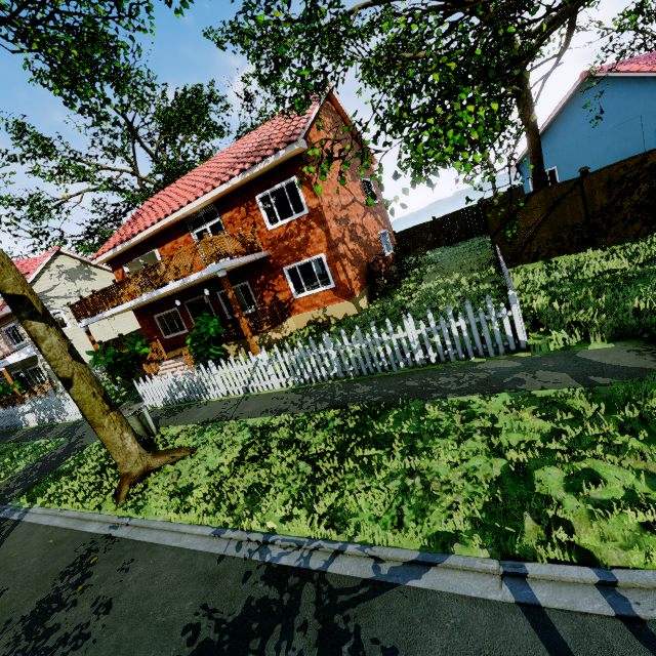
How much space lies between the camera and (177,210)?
14.2m

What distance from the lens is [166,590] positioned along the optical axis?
4.02 meters

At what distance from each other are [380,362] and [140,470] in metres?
5.57

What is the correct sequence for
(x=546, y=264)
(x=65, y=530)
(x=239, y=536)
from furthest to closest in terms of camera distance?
1. (x=546, y=264)
2. (x=65, y=530)
3. (x=239, y=536)

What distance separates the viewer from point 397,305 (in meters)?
12.0

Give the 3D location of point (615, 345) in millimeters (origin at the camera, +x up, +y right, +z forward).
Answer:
(-301, 4831, 5512)

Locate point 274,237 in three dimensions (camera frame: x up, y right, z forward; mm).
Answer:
(3740, -2219, 13523)

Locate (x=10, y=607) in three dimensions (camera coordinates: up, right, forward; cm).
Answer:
(-401, -456, 471)

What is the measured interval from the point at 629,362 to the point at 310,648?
18.6ft

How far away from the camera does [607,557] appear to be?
9.05ft

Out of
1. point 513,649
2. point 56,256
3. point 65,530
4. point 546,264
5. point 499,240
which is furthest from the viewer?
point 56,256

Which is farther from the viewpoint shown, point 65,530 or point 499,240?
point 499,240

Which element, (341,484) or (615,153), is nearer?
(341,484)

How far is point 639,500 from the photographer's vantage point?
121 inches

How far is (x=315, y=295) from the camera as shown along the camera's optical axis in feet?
45.0

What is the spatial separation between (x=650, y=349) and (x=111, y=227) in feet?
143

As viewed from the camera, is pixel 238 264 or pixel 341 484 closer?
pixel 341 484

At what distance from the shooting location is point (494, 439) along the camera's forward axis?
438 centimetres

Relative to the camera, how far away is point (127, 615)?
3.88 m

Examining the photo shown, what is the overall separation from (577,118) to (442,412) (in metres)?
22.9

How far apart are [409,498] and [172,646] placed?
2885 millimetres

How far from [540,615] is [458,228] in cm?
2475

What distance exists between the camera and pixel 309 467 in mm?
5258
